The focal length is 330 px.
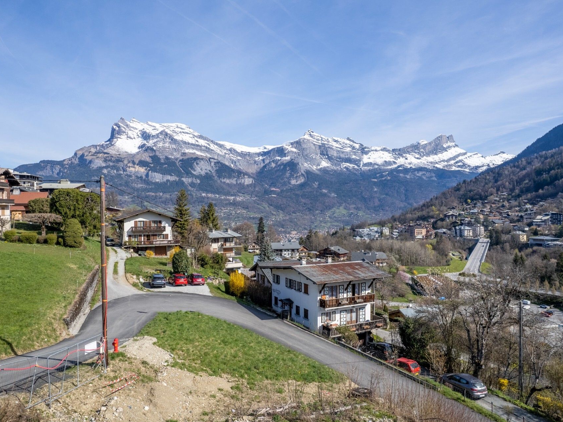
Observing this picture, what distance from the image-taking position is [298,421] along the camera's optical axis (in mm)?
12205

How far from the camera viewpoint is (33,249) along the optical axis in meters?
32.2

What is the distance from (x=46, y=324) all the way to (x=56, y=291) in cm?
515

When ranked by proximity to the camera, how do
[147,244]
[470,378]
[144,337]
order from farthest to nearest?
[147,244] → [470,378] → [144,337]

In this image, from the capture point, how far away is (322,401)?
46.0 feet

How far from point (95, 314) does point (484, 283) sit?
109 ft

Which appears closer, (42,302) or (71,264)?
(42,302)

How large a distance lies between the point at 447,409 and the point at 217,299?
77.0 ft

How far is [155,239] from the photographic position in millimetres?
56119

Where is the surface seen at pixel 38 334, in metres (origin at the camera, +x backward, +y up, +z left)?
(-16.87, -6.56, 12.90)

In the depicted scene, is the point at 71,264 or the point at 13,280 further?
the point at 71,264

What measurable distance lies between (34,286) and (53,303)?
2.54 m

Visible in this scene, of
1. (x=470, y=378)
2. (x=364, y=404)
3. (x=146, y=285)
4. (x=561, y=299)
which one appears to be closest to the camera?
(x=364, y=404)

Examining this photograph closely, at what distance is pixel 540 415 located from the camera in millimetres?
20181

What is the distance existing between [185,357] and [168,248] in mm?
42697

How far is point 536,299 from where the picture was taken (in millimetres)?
72752

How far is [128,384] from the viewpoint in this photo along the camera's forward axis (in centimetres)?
1277

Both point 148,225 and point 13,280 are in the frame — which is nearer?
point 13,280

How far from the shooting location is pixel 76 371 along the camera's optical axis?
42.6ft

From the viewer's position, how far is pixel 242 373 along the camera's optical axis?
16858mm

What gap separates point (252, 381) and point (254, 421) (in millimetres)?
4357

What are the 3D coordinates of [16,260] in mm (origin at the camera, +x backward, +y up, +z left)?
(-25524, -3975, 21356)

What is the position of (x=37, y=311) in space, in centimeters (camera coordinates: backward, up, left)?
(-1840, -581, 1409)
